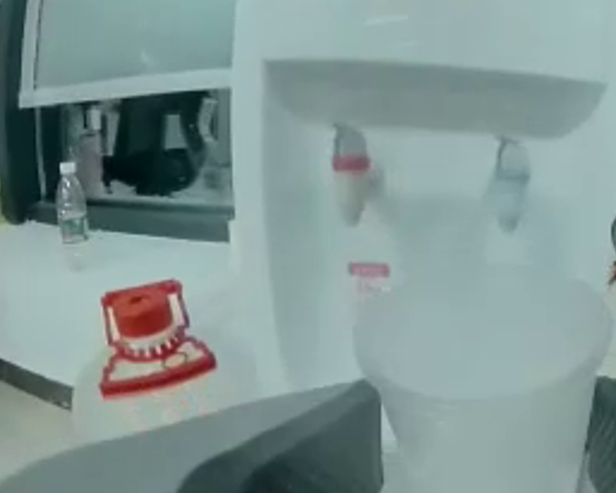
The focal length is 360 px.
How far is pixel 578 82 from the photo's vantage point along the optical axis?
0.175 metres

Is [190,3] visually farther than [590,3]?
Yes

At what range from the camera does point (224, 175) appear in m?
1.106

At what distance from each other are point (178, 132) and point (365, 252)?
98.5 centimetres

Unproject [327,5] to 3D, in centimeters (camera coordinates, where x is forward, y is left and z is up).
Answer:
(22.1, 0.0, 15.8)

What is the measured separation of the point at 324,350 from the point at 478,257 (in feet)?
0.533

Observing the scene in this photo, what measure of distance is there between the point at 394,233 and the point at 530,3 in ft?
0.660

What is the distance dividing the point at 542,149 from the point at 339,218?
0.563 feet

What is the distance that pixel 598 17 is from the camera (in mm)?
155

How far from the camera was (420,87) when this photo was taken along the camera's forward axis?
23.0 centimetres

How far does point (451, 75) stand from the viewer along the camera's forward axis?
0.211 meters

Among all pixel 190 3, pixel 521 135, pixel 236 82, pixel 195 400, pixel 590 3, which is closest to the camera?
pixel 590 3

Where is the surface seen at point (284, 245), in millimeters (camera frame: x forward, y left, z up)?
(302, 19, 1)

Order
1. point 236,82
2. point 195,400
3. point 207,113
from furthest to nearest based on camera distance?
point 207,113 > point 195,400 > point 236,82

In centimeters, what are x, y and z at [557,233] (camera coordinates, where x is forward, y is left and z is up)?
(23.9, -19.2, 0.7)

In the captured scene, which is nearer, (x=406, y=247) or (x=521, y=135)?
(x=521, y=135)

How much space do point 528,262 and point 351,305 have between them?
0.513 feet

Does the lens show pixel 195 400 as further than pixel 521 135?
Yes

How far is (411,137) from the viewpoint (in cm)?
26.0

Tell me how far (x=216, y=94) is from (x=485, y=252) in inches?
37.37

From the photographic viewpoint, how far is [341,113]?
0.888 ft

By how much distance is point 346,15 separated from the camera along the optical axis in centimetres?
21.8

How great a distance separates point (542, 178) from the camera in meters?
0.231
